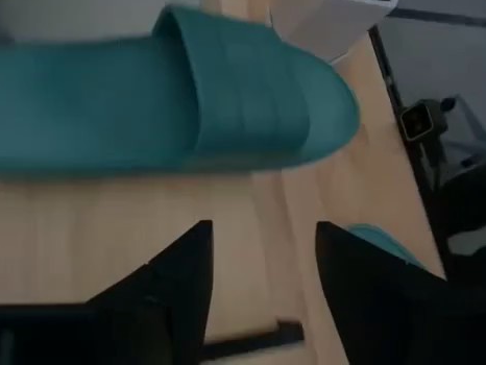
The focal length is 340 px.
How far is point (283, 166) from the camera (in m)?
0.24
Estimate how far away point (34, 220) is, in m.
0.20
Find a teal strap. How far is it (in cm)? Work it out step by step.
Position in the image: (253, 111)
Endpoints: (211, 15), (259, 152)
Apparent span = √((259 − 211)² + (152 − 15)²) = 145 px
Actual span ≈ 9.0 cm
Distance = focal length × actual span ÷ apparent span = 340 × 9.0 ÷ 145 = 21.1 cm
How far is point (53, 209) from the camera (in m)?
0.20
